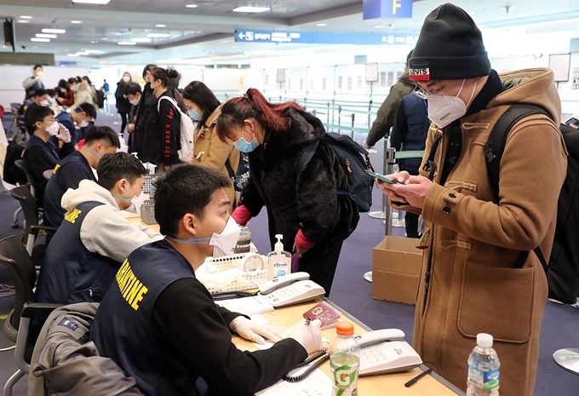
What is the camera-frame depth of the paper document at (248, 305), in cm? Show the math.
Edges: (215, 301), (273, 309)
True size across the view ≈ 23.1 cm
Size in pixels = √((273 − 215)² + (309 − 301)²) = 59 px
Focal length ≈ 550 px
Depth = focal length × true size ÷ size in pixels = 550 × 23.1 ÷ 59 = 215.3 cm
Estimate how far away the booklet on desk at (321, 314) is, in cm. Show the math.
Edges: (309, 309), (335, 326)
True size across the view ≈ 11.4 cm
Size in pixels = √((335 − 309)² + (326 − 309)²) = 31 px
Depth = focal length × true size ÷ size in pixels = 550 × 11.4 ÷ 31 = 202.3 cm
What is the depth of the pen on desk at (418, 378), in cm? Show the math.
Edges: (404, 386), (431, 369)
True size across the view ≈ 9.4 cm
Size in pixels = √((431 − 404)² + (386 − 369)²) = 32 px
Depth = focal length × true size ÷ size in pixels = 550 × 9.4 ÷ 32 = 161.6 cm
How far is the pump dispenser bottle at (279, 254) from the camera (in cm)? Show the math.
Edges: (278, 234), (280, 276)
True size across the view ≈ 19.1 cm
Size in pixels = √((280 − 278)² + (276 − 234)²) = 42 px
Depth = focal length × true size ÷ size in pixels = 550 × 19.1 ÷ 42 = 250.1 cm
